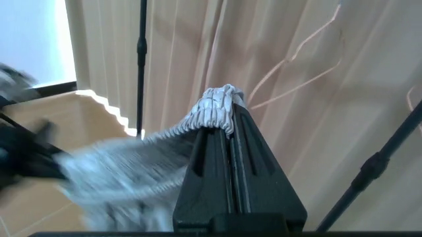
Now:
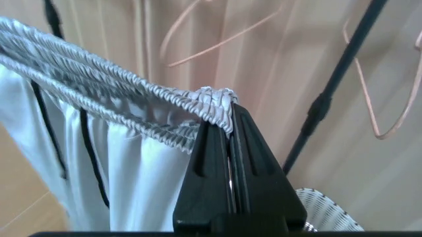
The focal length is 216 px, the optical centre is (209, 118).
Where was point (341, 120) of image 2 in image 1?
[393, 183]
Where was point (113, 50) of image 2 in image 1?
[175, 78]
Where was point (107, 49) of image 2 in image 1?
[170, 77]
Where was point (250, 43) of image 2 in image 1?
[305, 91]
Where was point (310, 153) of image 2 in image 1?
[353, 212]
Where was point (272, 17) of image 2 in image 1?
[330, 71]
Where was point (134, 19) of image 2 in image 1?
[201, 55]
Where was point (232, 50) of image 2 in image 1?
[285, 95]
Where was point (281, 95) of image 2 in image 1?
[328, 145]
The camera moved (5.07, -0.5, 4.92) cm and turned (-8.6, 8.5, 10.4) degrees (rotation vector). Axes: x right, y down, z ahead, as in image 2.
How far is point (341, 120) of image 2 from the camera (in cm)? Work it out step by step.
In image 1: (393, 183)
Lens distortion: small
Without the rotation = (393, 183) rotated by (8.6, -8.5, -10.4) degrees = (345, 117)
Shift in x = 345 − 341 = 4 px, too small to triangulate
Depth by eye ≈ 75.0 cm
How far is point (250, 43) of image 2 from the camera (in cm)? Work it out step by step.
In image 1: (305, 91)
Lens distortion: small
Without the rotation = (305, 91) rotated by (8.6, -8.5, -10.4) degrees = (262, 46)
Shift in x = 262 − 250 = 12 px
Pixels from centre = 262 − 209 = 53 px
Depth = (focal length × move right − pixels from centre × move ahead) ÷ shift = (216 × 5.07 − 53 × 4.92) ÷ 12 = (1095.12 − 260.76) ÷ 12 = 834.36 ÷ 12 = 69.5 cm
